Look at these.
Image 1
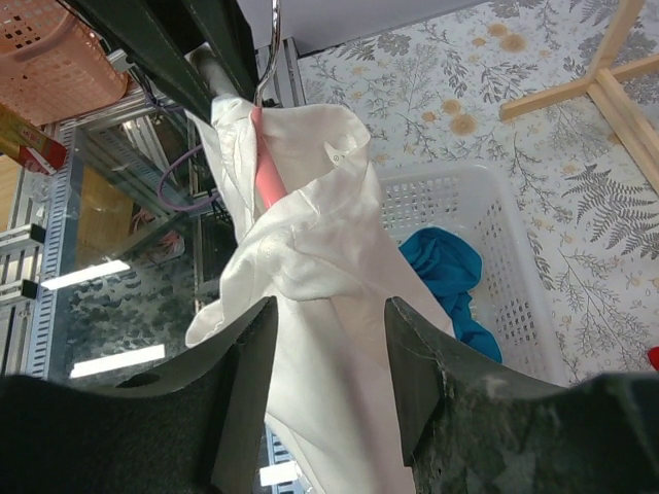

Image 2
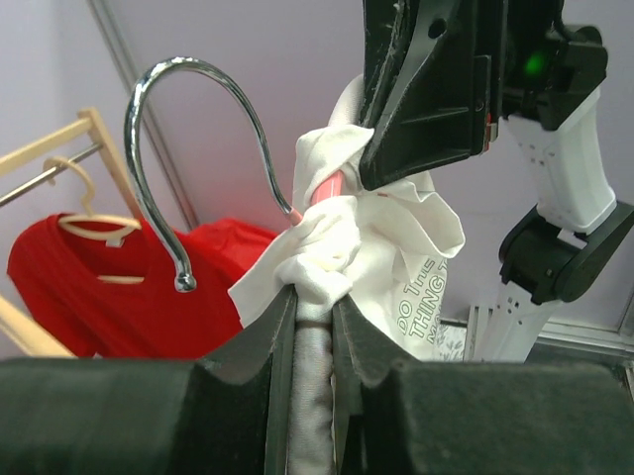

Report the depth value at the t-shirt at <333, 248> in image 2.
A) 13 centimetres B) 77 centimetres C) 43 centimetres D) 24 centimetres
A
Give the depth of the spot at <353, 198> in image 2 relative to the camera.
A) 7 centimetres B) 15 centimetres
B
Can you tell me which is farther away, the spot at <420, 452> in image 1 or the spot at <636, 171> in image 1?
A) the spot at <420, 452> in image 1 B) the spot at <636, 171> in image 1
B
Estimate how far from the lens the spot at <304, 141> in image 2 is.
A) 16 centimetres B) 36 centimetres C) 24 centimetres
A
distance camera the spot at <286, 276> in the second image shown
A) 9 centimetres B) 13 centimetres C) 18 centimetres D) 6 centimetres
B
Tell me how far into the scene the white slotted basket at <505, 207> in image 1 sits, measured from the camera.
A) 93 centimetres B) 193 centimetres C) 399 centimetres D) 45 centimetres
D
